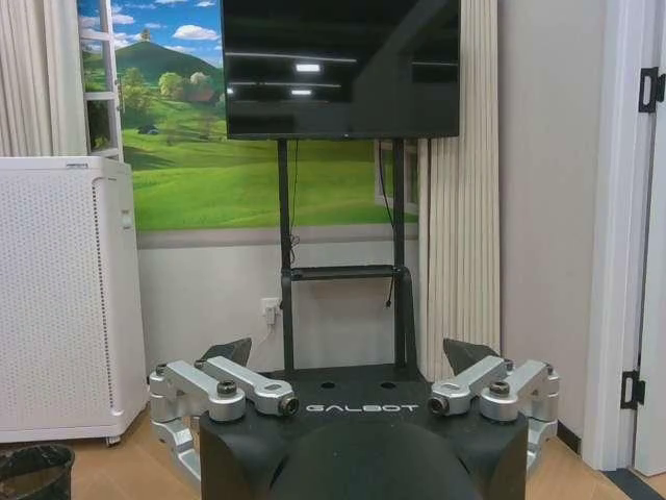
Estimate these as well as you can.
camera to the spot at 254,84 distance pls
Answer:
1.62 meters.
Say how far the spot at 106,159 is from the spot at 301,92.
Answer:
0.78 meters.
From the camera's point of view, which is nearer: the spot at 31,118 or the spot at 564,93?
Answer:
The spot at 564,93.
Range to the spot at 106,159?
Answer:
1.43 meters.
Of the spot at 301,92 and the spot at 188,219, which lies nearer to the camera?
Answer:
The spot at 301,92.
